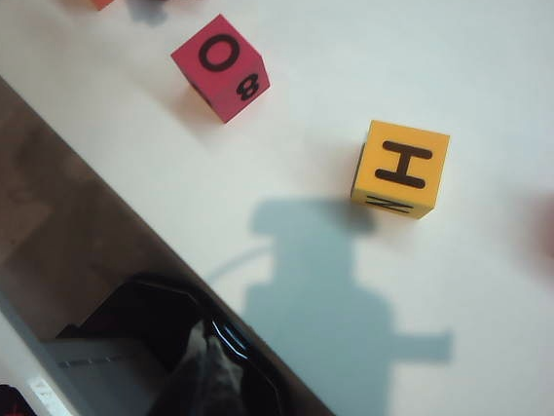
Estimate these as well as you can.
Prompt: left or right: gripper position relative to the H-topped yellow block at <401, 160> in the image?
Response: Left

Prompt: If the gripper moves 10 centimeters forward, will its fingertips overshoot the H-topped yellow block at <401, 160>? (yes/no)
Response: No

